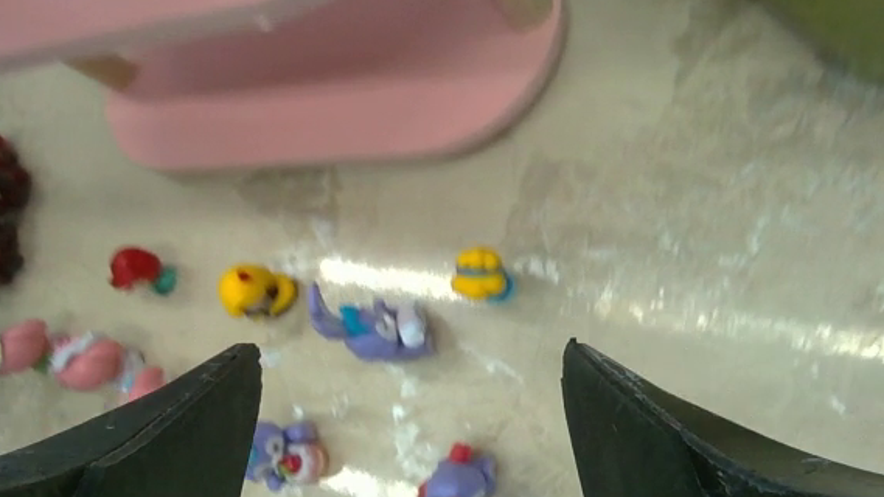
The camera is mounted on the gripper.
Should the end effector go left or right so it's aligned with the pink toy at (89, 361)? Left, as far as I can tell.
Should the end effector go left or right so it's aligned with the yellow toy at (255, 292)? Left, as far as I can tell.
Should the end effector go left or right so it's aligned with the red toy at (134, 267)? Left, as far as I can tell.
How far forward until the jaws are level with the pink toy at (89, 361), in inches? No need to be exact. 6 in along the approach axis.
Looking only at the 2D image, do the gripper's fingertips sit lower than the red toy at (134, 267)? Yes.
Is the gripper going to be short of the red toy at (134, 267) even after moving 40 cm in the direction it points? No
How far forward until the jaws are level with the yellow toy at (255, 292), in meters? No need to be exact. About 0.17 m, forward only.
